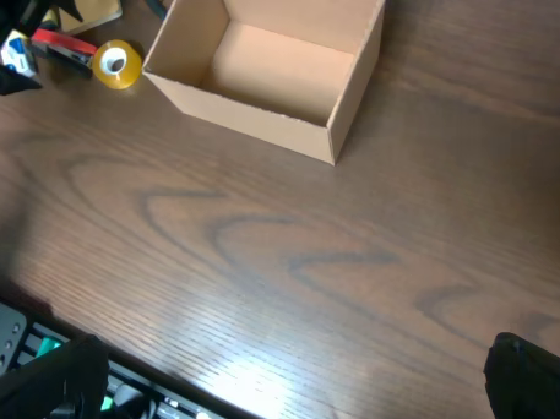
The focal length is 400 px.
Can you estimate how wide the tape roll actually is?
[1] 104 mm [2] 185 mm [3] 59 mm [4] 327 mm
[3]
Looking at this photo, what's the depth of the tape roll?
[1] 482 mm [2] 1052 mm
[1]
